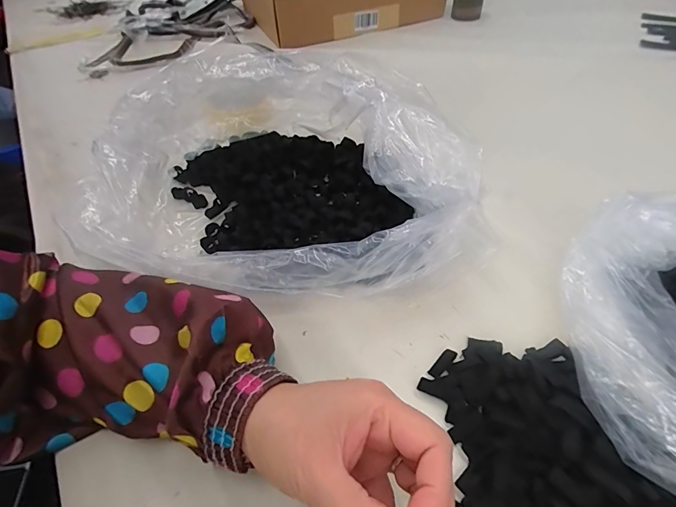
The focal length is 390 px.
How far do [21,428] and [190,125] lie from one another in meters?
0.322

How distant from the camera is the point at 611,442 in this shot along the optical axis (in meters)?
0.236

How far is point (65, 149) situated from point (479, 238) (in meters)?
0.547

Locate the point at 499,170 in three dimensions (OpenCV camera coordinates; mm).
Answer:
(181, -94, 435)

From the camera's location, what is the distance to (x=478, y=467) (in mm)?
240

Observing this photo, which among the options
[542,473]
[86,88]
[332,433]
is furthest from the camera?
[86,88]

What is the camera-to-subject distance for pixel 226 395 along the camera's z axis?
209mm

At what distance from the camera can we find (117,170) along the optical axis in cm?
37.0

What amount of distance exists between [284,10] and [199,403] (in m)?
0.678

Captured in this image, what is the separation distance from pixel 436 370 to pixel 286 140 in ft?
1.034

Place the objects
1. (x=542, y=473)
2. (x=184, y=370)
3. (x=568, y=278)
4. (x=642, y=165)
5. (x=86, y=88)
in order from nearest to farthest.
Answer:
(x=184, y=370) → (x=542, y=473) → (x=568, y=278) → (x=642, y=165) → (x=86, y=88)

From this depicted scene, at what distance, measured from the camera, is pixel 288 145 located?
0.458 m

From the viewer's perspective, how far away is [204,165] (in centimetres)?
44.7

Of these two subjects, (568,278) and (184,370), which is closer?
(184,370)

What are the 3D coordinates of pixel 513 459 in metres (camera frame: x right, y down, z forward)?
(0.106, 0.125, 0.234)

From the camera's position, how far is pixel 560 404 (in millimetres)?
254

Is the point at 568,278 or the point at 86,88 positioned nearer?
the point at 568,278

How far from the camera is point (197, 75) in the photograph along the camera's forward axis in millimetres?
379

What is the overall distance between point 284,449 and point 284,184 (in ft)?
0.939

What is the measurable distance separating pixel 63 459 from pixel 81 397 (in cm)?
5.8

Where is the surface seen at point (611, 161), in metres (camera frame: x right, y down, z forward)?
(0.325, -0.110, 0.459)

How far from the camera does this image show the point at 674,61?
24.17 inches

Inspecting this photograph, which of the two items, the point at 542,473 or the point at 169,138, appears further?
the point at 169,138
